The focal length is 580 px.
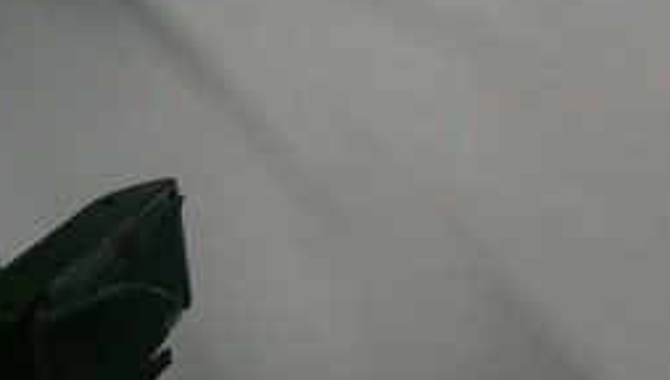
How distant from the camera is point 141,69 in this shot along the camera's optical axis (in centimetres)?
21.4

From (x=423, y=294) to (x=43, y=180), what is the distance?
13.2cm

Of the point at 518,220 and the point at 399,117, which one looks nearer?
the point at 518,220

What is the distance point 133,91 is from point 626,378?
182mm

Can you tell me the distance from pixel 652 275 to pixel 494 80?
3.07 inches

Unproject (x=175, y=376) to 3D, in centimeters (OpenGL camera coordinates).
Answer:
(-4.4, -5.2, -16.8)

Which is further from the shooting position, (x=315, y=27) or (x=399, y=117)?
(x=315, y=27)

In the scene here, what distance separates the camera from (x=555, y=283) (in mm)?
156

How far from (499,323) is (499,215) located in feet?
0.104

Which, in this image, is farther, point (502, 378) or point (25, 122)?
point (25, 122)

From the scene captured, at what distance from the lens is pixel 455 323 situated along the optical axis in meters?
0.157

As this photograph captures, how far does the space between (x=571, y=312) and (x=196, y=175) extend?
12.2 centimetres

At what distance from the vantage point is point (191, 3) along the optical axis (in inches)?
8.79

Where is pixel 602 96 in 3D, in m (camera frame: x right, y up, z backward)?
(0.086, 0.030, -0.175)

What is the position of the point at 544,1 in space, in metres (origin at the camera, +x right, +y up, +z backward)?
(0.074, 0.067, -0.194)

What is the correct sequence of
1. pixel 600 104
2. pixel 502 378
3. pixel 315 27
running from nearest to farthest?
pixel 502 378, pixel 600 104, pixel 315 27

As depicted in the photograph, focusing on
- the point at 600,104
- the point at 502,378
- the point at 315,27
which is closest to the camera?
the point at 502,378

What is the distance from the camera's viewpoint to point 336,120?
190 millimetres

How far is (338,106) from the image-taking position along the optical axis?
0.632 feet

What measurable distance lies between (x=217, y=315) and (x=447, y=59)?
0.360 feet

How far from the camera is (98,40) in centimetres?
22.4

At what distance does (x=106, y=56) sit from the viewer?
0.220m

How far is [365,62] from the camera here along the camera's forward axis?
198 millimetres
